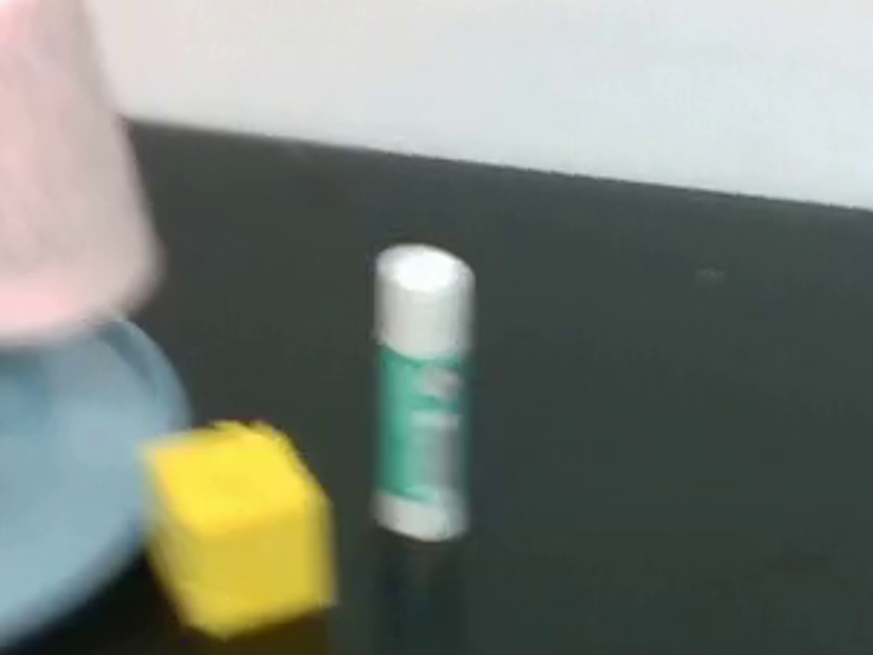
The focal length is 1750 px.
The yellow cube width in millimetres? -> Around 39 mm
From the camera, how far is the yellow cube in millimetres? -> Around 372 mm
